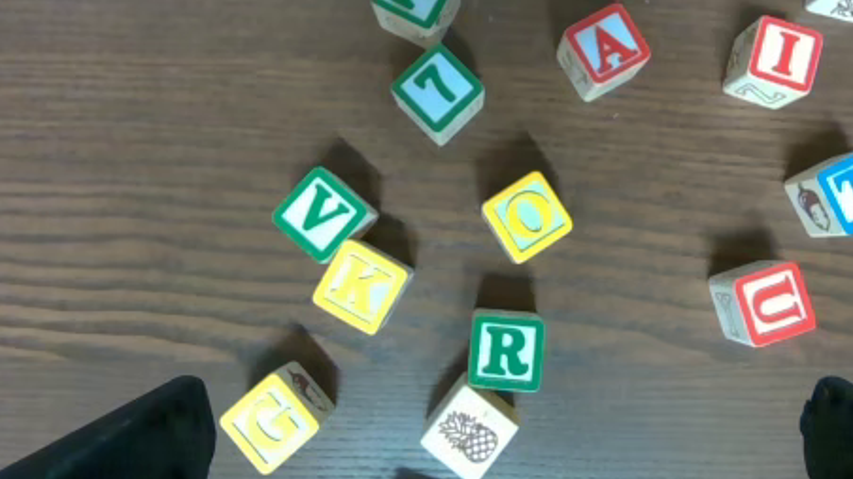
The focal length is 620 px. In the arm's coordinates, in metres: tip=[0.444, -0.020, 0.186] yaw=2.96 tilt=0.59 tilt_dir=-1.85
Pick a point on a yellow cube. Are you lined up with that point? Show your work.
Yellow cube: pixel (525, 214)
Going straight down, the gripper lands at: (474, 328)
Error right in the image ≈ 0.021 m
Error up in the image ≈ 0.048 m
Image right, in the arm's axes = (cos(yaw), sin(yaw)) = (cos(2.96), sin(2.96)) = (-0.984, 0.181)
Image up, in the arm's axes = (-sin(yaw), cos(yaw)) = (-0.181, -0.984)
Move = error right × image right + error up × image up = 0.021 × (-0.984, 0.181) + 0.048 × (-0.181, -0.984) = (-0.029, -0.043) m
Goal = tip + move = (0.444, -0.020) + (-0.029, -0.043) = (0.415, -0.063) m
Length of the move = √((-0.029)² + (-0.043)²) = 0.052 m
Lined up (within 0.02 m)? 0.052 ≥ 0.02, so no
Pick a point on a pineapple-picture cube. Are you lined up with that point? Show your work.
Pineapple-picture cube: pixel (470, 430)
Going straight down, the gripper lands at: (474, 328)
Error right in the image ≈ -0.001 m
Error up in the image ≈ -0.041 m
Image right, in the arm's axes = (cos(yaw), sin(yaw)) = (cos(2.96), sin(2.96)) = (-0.984, 0.181)
Image up, in the arm's axes = (-sin(yaw), cos(yaw)) = (-0.181, -0.984)
Move = error right × image right + error up × image up = -0.001 × (-0.984, 0.181) + (-0.041) × (-0.181, -0.984) = (0.008, 0.040) m
Goal = tip + move = (0.444, -0.020) + (0.008, 0.040) = (0.452, 0.020) m
Length of the move = √(0.008² + 0.040²) = 0.041 m
Lined up (within 0.02 m)? 0.041 ≥ 0.02, so no
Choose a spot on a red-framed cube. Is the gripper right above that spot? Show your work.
Red-framed cube: pixel (604, 53)
Going straight down, the gripper lands at: (474, 328)
Error right in the image ≈ 0.056 m
Error up in the image ≈ 0.118 m
Image right, in the arm's axes = (cos(yaw), sin(yaw)) = (cos(2.96), sin(2.96)) = (-0.984, 0.181)
Image up, in the arm's axes = (-sin(yaw), cos(yaw)) = (-0.181, -0.984)
Move = error right × image right + error up × image up = 0.056 × (-0.984, 0.181) + 0.118 × (-0.181, -0.984) = (-0.076, -0.106) m
Goal = tip + move = (0.444, -0.020) + (-0.076, -0.106) = (0.368, -0.126) m
Length of the move = √((-0.076)² + (-0.106)²) = 0.130 m
Lined up (within 0.02 m)? 0.130 ≥ 0.02, so no
